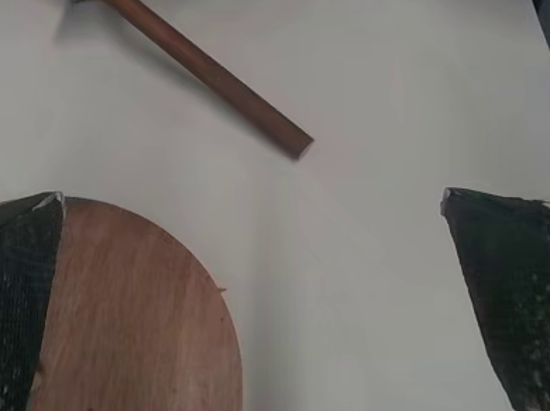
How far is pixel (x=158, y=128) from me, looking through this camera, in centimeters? The z-distance from the camera to pixel (x=158, y=128) is 25.5 cm.
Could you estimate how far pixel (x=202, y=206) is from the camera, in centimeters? From the viewpoint of this photo, pixel (x=202, y=206) is 23.6 cm away.
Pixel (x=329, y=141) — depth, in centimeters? The distance from the camera to pixel (x=329, y=141) is 26.5 cm.
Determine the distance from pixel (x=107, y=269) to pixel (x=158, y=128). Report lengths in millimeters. Between pixel (x=107, y=269) and pixel (x=158, y=128), the distance is 80 mm.
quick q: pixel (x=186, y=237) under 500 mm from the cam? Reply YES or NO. YES
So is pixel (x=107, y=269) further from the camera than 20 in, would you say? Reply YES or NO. NO
